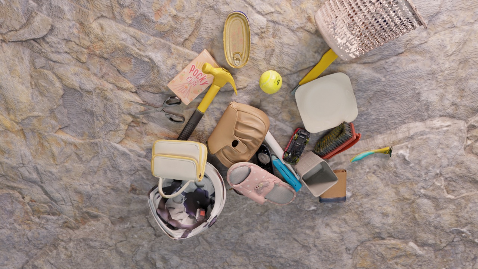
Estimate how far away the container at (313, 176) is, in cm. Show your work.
Opposite edges: (302, 155), (328, 189)
True size across the line of sight ≈ 13.2 cm
Size in the image = √((328 - 302)² + (189 - 155)²) = 43 px
Focal length ≈ 340 px
Distance from the camera = focal length · true size / size in the image = 340 · 13.2 / 43 = 104.4 cm
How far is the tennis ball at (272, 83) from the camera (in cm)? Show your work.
Opposite edges: (270, 70), (270, 94)
True size across the line of sight ≈ 6.9 cm
Size in the image = 94 - 70 = 24 px
Distance from the camera = focal length · true size / size in the image = 340 · 6.9 / 24 = 97.8 cm
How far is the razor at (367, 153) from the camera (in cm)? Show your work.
Opposite edges: (352, 158), (391, 152)
True size across the line of sight ≈ 12.5 cm
Size in the image = √((391 - 352)² + (158 - 152)²) = 39 px
Distance from the camera = focal length · true size / size in the image = 340 · 12.5 / 39 = 109.0 cm
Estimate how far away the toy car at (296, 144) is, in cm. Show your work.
Opposite edges: (305, 129), (287, 163)
True size across the line of sight ≈ 11.9 cm
Size in the image = √((305 - 287)² + (163 - 129)²) = 38 px
Distance from the camera = focal length · true size / size in the image = 340 · 11.9 / 38 = 106.5 cm
